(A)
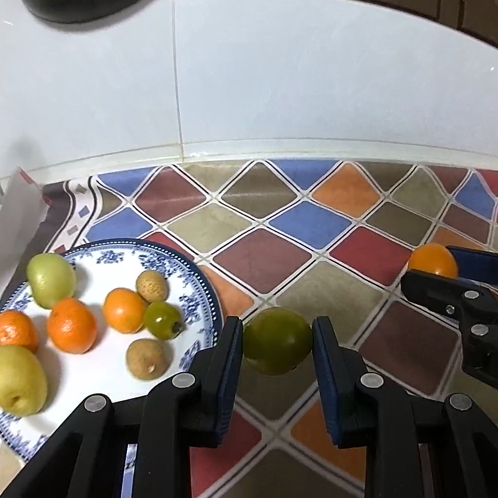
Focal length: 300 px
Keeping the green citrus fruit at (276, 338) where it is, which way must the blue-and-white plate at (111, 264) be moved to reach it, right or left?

Right

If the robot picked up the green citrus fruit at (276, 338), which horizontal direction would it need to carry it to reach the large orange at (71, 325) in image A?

Left

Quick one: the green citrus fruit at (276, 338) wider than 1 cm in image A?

Yep

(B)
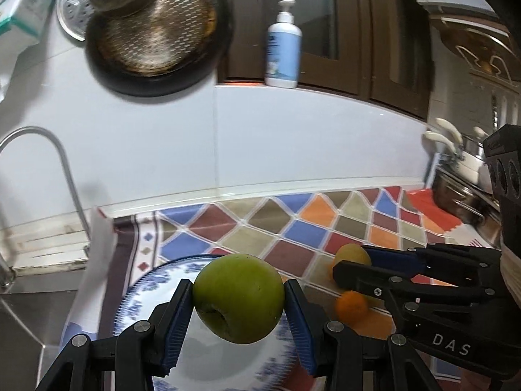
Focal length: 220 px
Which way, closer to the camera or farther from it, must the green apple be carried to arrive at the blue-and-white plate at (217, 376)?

Farther

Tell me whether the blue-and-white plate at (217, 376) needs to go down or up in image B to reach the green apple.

Up

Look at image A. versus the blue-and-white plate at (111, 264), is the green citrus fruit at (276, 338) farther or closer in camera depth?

Closer

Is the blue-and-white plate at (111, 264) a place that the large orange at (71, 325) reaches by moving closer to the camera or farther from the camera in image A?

Farther

